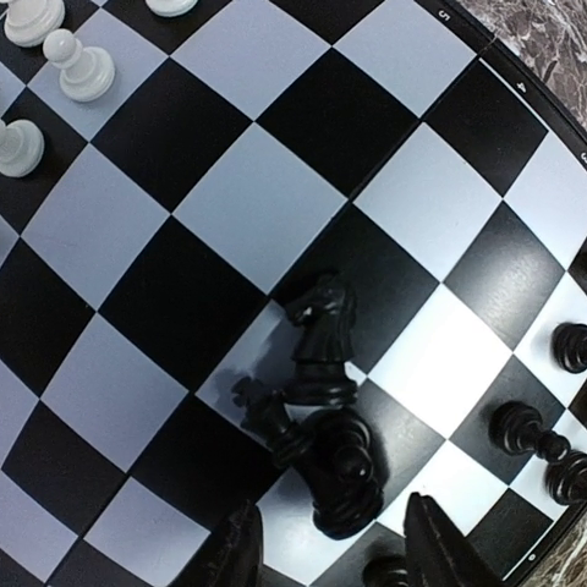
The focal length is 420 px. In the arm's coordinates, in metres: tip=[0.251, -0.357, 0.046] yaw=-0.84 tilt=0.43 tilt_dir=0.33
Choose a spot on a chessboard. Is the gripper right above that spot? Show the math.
Chessboard: pixel (270, 143)
Where the gripper would land: (334, 517)
Gap right in the image ≈ -0.012 m
Gap up in the image ≈ 0.093 m
Image right, in the arm's axes = (cos(yaw), sin(yaw)) = (cos(-0.84), sin(-0.84)) = (0.667, -0.745)
Image up, in the arm's axes = (-sin(yaw), cos(yaw)) = (0.745, 0.667)
Move = gap right × image right + gap up × image up = -0.012 × (0.667, -0.745) + 0.093 × (0.745, 0.667) = (0.061, 0.071) m
New position = tip + move = (0.251, -0.357) + (0.061, 0.071) = (0.312, -0.286) m
Distance to move = √(0.061² + 0.071²) = 0.094 m
Lined up (within 0.02 m)? 0.094 ≥ 0.02, so no
